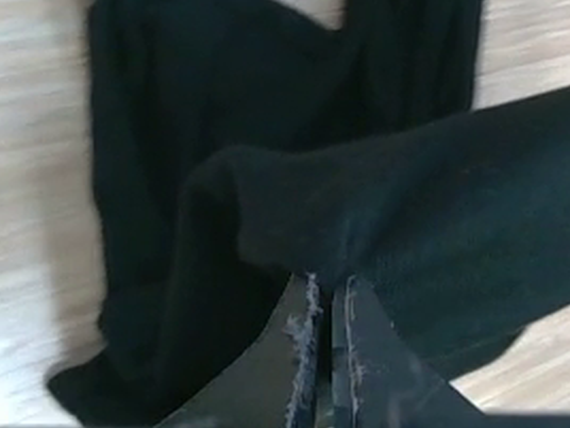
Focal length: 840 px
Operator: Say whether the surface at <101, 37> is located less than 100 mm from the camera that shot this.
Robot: no
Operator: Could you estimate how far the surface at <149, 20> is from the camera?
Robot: approx. 30 cm
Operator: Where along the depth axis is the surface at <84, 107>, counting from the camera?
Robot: approx. 30 cm
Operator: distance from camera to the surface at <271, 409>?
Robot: approx. 9 cm
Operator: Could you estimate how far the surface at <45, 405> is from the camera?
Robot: approx. 30 cm
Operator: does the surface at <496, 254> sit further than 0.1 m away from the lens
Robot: yes
